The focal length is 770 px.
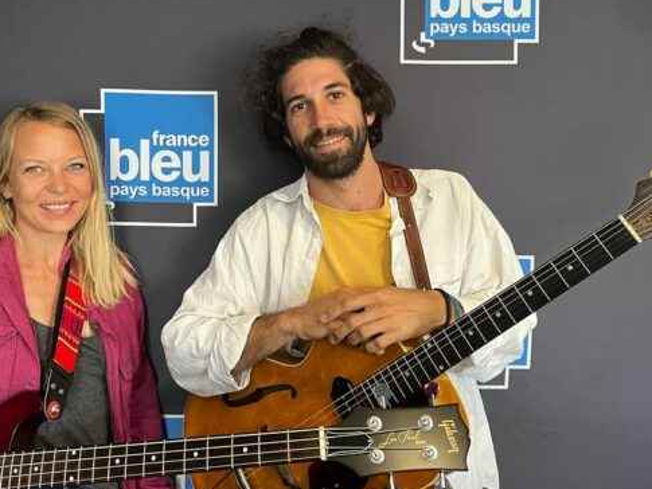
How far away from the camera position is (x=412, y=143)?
2030 mm

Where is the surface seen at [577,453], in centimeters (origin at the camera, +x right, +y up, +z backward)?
(67, -56, -212)

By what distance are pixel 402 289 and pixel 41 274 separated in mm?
812

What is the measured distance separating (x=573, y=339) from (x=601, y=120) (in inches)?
22.7

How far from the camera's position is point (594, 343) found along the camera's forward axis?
2101 millimetres

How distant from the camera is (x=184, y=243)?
2014 mm

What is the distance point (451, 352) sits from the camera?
1497 mm

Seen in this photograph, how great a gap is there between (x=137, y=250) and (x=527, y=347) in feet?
3.49

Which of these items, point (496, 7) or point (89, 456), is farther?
point (496, 7)

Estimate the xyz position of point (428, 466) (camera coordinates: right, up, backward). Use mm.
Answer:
(182, -401, -1411)

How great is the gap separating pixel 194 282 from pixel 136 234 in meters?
0.23

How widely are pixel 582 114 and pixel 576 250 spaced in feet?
2.32

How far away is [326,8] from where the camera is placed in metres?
1.97

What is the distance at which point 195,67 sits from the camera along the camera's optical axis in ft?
6.43

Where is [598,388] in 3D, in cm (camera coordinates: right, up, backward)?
(72, -38, -211)

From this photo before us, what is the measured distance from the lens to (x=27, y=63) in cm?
192

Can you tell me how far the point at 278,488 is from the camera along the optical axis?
5.17 feet

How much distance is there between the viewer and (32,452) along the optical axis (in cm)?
152

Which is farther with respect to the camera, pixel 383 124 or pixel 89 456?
pixel 383 124

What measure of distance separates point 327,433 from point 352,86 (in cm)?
79

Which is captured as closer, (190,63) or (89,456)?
(89,456)
